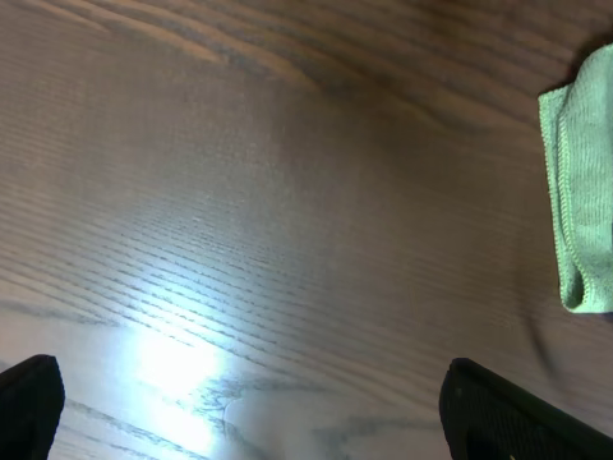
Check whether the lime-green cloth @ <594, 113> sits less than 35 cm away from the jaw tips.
yes
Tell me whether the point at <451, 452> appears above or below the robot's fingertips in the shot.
below
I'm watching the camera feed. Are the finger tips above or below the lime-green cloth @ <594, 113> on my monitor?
below
